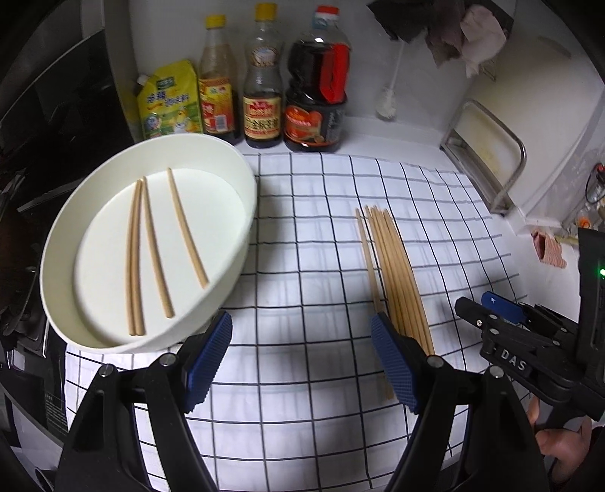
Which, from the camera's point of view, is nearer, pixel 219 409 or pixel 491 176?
pixel 219 409

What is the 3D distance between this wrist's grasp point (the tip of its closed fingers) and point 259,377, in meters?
0.11

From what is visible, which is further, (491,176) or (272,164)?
(491,176)

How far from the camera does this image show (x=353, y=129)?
423mm

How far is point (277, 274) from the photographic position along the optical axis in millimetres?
251

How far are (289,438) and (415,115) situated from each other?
59.0 cm

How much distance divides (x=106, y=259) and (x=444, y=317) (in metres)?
0.42

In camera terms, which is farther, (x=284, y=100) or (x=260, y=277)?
(x=284, y=100)

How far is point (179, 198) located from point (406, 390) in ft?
1.00

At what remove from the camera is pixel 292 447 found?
0.515 feet

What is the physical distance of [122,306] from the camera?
18.7 cm

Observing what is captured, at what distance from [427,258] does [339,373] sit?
190mm

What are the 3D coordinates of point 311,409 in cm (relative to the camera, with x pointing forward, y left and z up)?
(18.0, -0.9, -14.3)

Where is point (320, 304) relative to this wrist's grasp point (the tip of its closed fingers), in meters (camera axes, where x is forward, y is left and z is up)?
(0.107, -0.020, -0.017)

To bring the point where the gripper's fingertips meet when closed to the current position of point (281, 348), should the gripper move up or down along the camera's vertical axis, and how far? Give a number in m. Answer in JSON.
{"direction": "down", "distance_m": 0.056}

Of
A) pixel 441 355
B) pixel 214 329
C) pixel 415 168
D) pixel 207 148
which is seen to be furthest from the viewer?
pixel 415 168

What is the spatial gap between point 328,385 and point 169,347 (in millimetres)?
163

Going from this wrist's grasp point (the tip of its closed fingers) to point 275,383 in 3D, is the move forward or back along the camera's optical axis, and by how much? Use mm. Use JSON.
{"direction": "forward", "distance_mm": 61}

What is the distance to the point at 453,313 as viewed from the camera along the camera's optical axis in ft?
0.79

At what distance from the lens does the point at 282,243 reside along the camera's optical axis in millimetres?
273

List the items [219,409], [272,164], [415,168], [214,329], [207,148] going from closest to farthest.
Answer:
[214,329], [219,409], [207,148], [272,164], [415,168]

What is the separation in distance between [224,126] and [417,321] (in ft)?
1.32

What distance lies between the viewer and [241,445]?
153 mm

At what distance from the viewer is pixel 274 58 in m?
0.24

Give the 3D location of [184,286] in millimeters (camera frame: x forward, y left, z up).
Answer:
(207, 117, -32)

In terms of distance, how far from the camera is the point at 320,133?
33.1 cm

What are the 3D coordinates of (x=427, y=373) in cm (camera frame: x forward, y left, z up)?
(6.8, -4.6, -4.4)
